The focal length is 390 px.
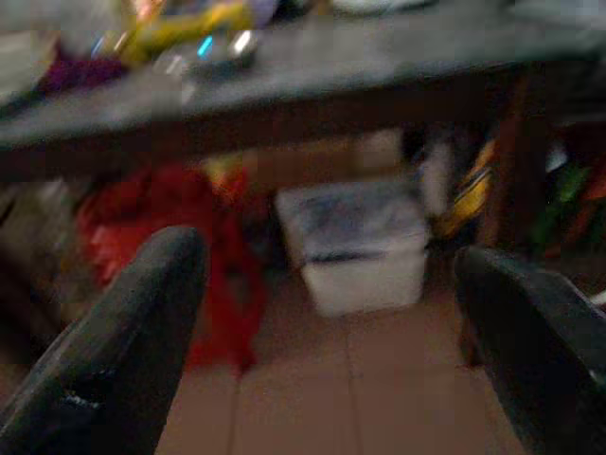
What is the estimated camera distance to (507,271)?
82 millimetres

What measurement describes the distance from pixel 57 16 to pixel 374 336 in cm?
114.0

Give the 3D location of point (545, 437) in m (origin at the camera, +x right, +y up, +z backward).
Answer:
(0.043, -0.038, -0.069)

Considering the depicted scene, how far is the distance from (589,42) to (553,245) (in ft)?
2.33

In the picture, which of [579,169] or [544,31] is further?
[579,169]

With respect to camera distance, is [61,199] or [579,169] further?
[61,199]

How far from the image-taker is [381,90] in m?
0.47

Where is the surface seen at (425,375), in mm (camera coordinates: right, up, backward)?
(270, -345, -874)

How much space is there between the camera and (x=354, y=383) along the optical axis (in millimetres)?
886

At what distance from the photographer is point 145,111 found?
1.531 ft

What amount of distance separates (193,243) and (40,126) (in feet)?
1.68

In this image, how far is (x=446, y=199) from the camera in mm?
977

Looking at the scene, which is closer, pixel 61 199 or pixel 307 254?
pixel 307 254

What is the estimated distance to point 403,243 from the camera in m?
0.88

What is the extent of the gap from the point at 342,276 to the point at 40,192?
2.914ft

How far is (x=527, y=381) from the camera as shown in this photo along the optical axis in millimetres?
73

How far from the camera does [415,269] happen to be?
3.050ft

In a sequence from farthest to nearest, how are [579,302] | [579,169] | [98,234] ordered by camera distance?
1. [579,169]
2. [98,234]
3. [579,302]

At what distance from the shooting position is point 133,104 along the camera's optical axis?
47.9 cm

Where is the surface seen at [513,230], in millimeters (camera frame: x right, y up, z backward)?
(336, -8, -621)

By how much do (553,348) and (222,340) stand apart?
878mm

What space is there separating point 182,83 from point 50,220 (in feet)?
2.69

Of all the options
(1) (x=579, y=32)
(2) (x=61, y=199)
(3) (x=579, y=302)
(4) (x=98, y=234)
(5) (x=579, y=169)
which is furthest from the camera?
(2) (x=61, y=199)
